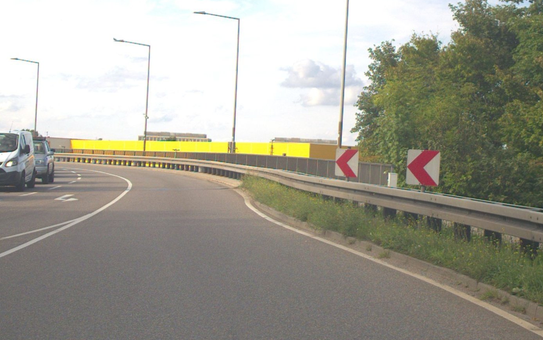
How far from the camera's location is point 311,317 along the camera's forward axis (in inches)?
457

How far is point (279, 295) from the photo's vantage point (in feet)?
43.9

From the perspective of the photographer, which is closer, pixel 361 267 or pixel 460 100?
pixel 361 267

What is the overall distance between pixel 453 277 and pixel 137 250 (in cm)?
524

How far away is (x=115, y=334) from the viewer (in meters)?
10.5

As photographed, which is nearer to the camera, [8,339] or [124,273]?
[8,339]

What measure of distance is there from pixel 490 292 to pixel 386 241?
5.32 metres

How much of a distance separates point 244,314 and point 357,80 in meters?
38.3

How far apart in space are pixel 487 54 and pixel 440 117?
1148 centimetres

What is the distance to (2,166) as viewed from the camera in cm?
4191

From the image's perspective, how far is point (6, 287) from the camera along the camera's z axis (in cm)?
1378

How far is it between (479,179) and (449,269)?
1886 centimetres

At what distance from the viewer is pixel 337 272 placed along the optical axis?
15.8 meters

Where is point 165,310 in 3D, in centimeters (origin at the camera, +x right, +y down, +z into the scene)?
(-95, 125, 1201)

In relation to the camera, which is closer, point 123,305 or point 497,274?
point 123,305

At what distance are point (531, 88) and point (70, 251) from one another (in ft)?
89.5

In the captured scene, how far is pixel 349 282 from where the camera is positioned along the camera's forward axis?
14767 millimetres

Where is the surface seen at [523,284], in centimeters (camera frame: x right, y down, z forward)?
(239, 108, 1277)

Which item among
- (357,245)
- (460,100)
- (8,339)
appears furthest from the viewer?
(460,100)

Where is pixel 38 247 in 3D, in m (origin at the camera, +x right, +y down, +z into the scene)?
(-3.34, 1.11, 19.08)

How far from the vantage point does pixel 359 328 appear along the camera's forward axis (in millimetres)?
11080

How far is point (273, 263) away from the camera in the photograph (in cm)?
1679

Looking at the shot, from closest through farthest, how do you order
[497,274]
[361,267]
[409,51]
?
[497,274]
[361,267]
[409,51]
